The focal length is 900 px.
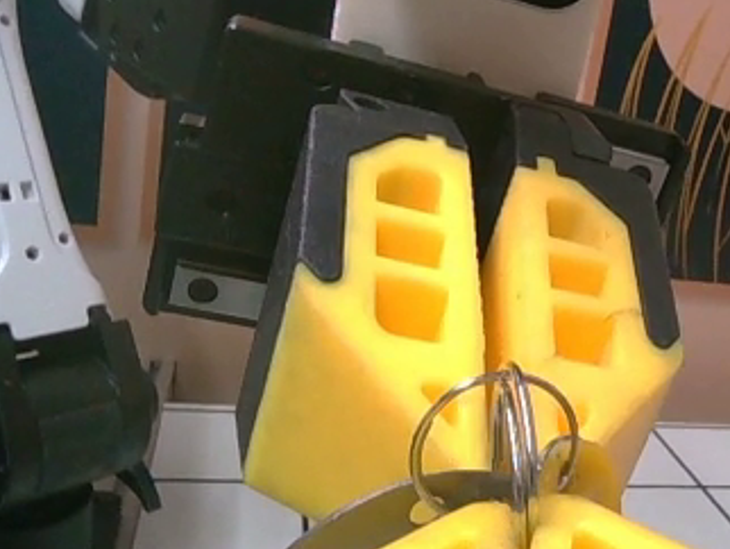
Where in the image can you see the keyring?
(508, 436)

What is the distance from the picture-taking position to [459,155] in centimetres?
14.4

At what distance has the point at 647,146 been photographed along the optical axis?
18.0 cm

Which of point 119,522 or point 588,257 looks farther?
point 119,522

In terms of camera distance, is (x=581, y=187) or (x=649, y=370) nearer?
(x=649, y=370)

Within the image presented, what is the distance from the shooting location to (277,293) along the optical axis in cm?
12.6

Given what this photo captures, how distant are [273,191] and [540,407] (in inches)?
3.03

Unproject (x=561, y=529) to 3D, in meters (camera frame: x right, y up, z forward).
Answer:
(0.018, -0.023, 0.082)

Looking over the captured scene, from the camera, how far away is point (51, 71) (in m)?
0.700

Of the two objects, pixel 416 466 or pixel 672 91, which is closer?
pixel 416 466

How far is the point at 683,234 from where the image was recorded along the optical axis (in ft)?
2.612

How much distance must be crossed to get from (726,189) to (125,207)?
52.2 cm

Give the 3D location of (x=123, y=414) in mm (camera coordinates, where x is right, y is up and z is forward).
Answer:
(-108, -63, 431)

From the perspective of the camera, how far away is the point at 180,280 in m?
0.180

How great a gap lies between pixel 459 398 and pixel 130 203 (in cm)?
66.0

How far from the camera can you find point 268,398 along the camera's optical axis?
123 millimetres

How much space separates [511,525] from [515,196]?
2.64 inches

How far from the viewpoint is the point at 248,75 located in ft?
0.513
